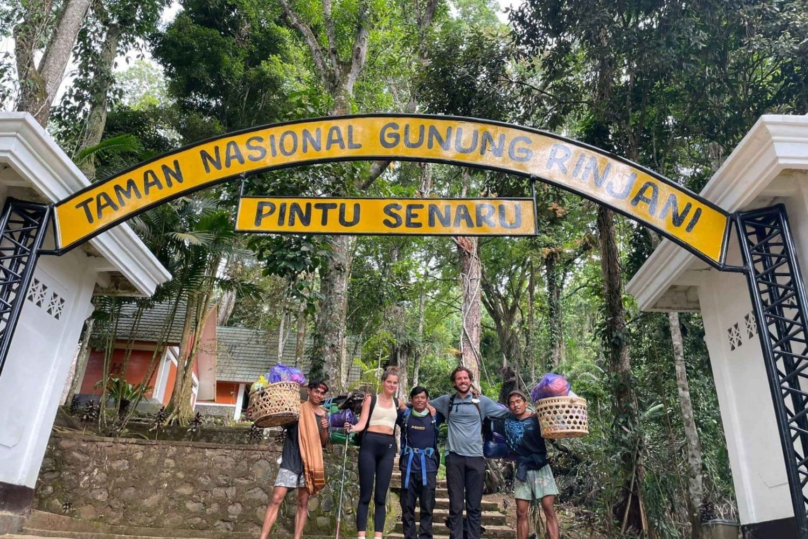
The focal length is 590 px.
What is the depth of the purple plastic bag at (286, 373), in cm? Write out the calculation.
Edge pixels: (267, 376), (305, 378)
Real size ≈ 32.1 cm
Apparent size = √((305 − 267)² + (378 − 376)²) = 38 px
Distance = focal length × real size ÷ apparent size = 590 × 32.1 ÷ 38 = 498.4 cm
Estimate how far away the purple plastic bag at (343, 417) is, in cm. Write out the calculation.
Edge pixels: (329, 422), (356, 415)
Real size ≈ 25.9 cm
Apparent size = √((356 − 329)² + (422 − 415)²) = 28 px
Distance = focal length × real size ÷ apparent size = 590 × 25.9 ÷ 28 = 545.8 cm
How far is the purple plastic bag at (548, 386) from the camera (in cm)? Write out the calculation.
Edge pixels: (530, 393), (570, 385)
Real size ≈ 33.2 cm
Apparent size = √((570 − 530)² + (393 − 385)²) = 41 px
Distance = focal length × real size ÷ apparent size = 590 × 33.2 ÷ 41 = 477.8 cm
